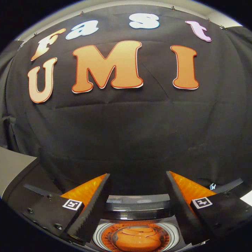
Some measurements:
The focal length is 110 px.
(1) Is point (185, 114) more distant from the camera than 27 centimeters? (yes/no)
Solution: Yes
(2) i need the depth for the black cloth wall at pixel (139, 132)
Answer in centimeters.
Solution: 62.3 centimeters.
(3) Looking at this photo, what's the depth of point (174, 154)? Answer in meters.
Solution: 0.656 meters from the camera.
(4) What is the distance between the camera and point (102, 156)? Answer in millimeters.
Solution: 692 millimeters from the camera.
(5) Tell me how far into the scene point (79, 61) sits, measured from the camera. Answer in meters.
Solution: Maybe 0.513 meters.
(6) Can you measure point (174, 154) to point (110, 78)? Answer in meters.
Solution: They're about 0.631 meters apart.
